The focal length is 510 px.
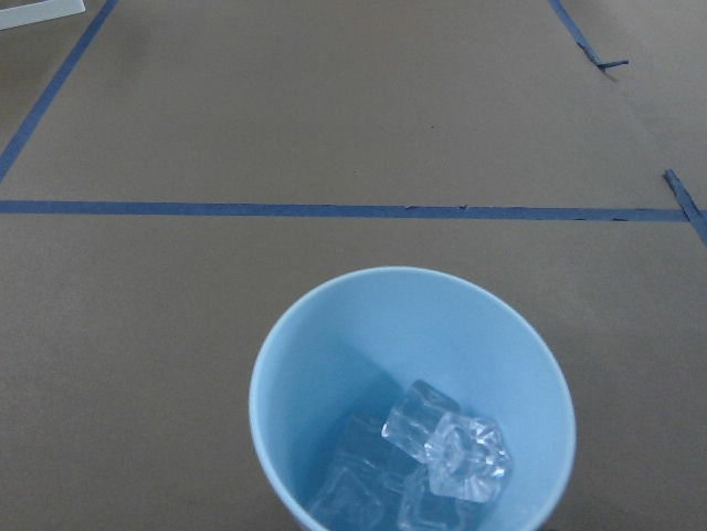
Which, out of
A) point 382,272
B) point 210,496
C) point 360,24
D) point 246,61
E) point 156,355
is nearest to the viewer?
point 382,272

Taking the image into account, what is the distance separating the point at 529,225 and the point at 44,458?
0.827 ft

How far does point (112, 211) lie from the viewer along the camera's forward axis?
277mm

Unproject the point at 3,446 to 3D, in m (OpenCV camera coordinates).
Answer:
(-0.134, 0.068, 0.195)

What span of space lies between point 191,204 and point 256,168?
0.149 ft

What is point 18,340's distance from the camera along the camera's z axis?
0.225 metres

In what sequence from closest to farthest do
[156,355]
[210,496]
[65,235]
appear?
[210,496] → [156,355] → [65,235]

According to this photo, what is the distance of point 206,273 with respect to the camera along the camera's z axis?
9.97 inches

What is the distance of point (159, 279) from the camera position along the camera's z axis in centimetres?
25.0

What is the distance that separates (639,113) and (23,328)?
39.9 centimetres

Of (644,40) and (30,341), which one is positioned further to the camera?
(644,40)

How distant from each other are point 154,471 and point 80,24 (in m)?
0.379

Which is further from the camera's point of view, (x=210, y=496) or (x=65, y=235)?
(x=65, y=235)

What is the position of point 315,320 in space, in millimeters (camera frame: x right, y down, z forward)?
(-11, 15, 147)

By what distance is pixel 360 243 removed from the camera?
270 millimetres

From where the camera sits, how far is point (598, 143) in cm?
33.8

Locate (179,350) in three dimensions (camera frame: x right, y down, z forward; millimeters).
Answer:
(-77, 36, 225)

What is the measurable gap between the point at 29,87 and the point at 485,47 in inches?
13.40

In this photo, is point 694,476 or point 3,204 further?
point 3,204

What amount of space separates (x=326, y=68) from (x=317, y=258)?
189 mm

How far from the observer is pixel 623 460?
0.660 feet

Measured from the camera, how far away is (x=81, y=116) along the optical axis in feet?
1.087

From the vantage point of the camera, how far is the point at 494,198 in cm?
29.8
